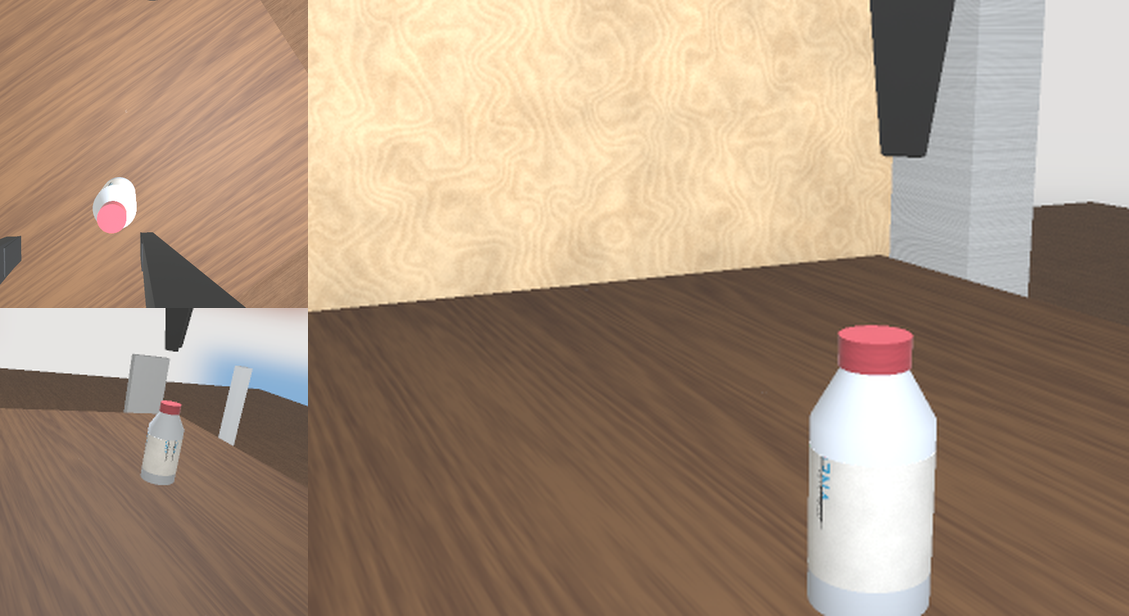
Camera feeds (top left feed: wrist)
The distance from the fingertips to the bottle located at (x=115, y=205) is 0.08m.
